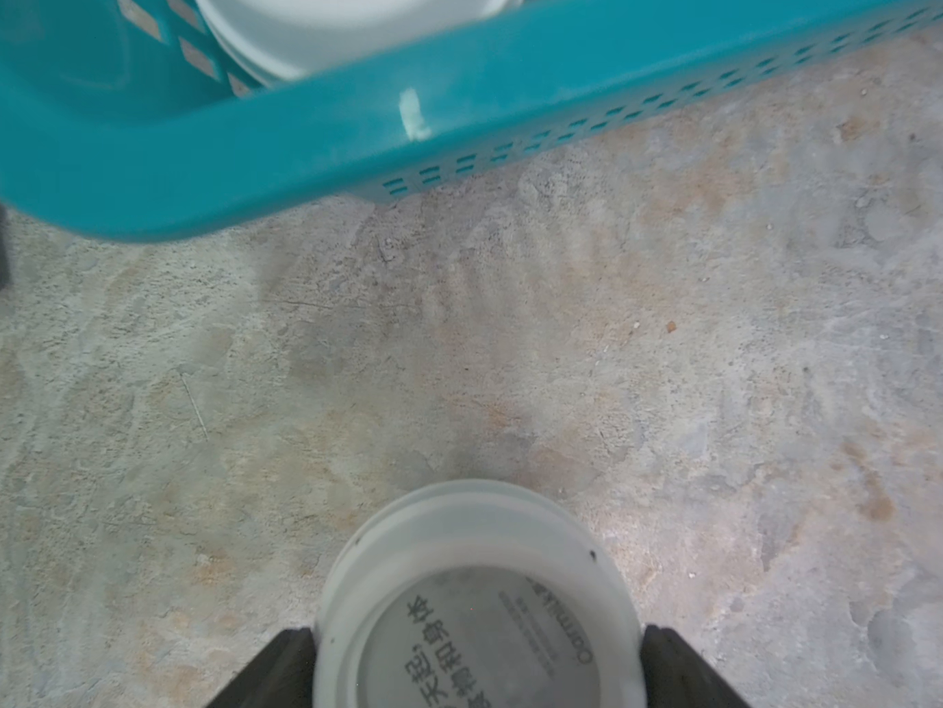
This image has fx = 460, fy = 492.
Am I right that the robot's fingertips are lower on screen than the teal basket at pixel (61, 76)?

Yes.

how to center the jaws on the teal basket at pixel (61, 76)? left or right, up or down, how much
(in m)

Move the gripper 0.064 m to the left and 0.095 m up.

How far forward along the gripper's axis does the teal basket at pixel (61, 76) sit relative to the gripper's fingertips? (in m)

0.020 m.

